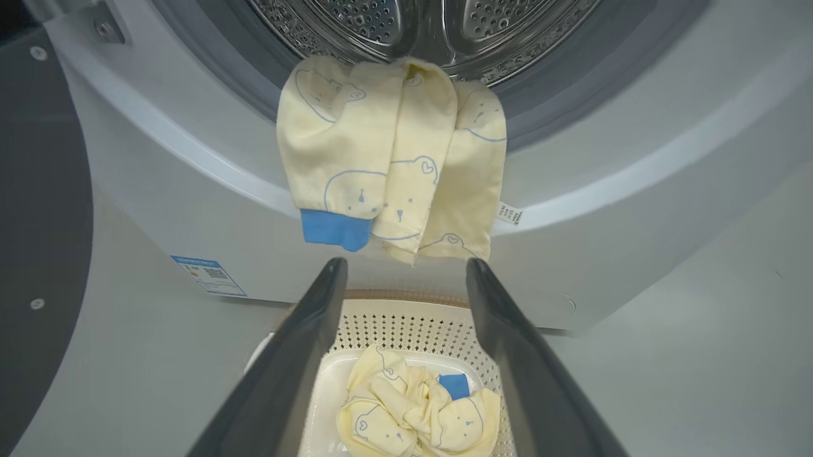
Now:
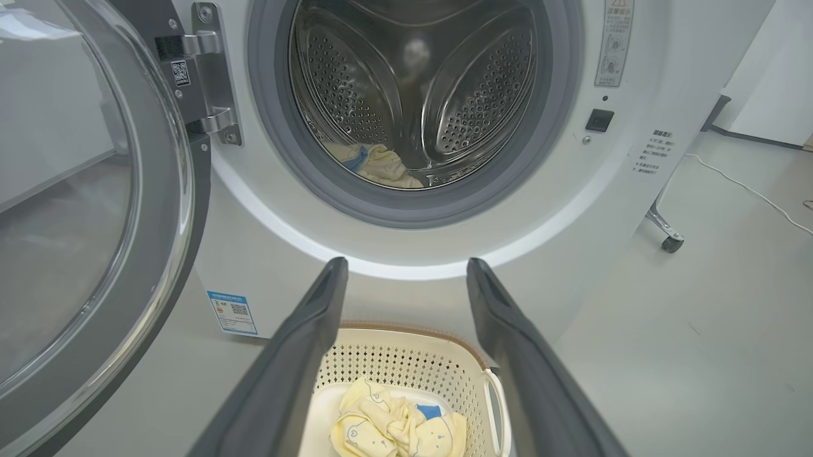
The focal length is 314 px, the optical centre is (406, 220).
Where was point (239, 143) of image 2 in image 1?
[121, 40]
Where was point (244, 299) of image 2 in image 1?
[217, 264]
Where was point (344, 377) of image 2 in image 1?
[352, 343]
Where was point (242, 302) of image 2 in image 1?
[216, 266]
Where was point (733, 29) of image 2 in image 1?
out of view
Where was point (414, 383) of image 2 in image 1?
[435, 349]
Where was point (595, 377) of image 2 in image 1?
[651, 333]
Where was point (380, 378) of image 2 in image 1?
[394, 344]
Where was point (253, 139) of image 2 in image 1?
[140, 29]
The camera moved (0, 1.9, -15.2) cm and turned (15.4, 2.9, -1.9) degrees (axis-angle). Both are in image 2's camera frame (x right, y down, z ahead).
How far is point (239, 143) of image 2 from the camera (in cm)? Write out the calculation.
Same point in image 1: (121, 40)
Lens distortion: too large to triangulate
Depth by eye ≈ 36.6 cm
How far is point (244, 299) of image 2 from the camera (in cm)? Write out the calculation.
Same point in image 1: (217, 264)
Lens distortion: small
Without the rotation = (217, 264) rotated by (-15.4, -2.9, 1.9) degrees = (176, 351)
Shift in x = 176 - 244 = -68 px
Pixels from centre = 176 - 406 = -230 px
Depth = (focal length · move right - pixels from centre · move ahead) / shift = (314 · 0 - (-230) · (-15.2)) / (-68) = (0 - 3496) / (-68) = -3496 / (-68) = 51.4 cm
